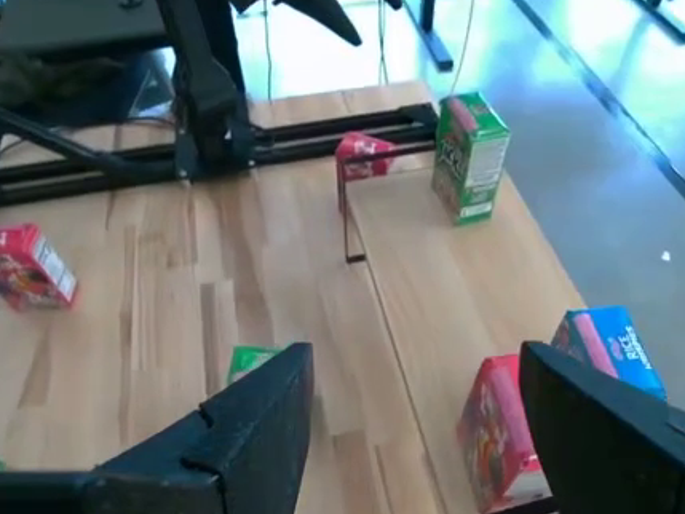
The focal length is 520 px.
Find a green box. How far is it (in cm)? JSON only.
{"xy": [471, 136], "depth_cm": 48.6}
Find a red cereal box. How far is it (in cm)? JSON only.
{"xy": [358, 144], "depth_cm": 69.8}
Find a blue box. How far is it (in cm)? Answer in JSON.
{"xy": [596, 337], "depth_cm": 34.6}
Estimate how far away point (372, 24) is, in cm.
292.5
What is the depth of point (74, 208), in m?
0.794
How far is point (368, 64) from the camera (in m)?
2.648
